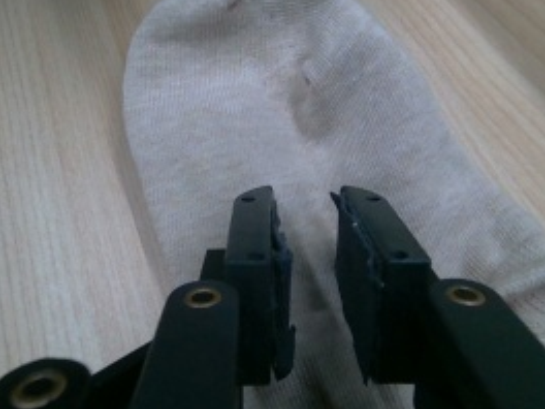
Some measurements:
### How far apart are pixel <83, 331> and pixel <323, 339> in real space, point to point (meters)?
~0.057 meters

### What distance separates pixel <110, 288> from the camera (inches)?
~4.3 inches

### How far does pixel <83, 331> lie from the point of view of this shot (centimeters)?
~10.5 centimeters

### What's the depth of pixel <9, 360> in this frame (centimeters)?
~10.2 centimeters

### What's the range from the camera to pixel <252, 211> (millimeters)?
~82 millimeters

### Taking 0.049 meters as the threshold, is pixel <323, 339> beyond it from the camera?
Yes

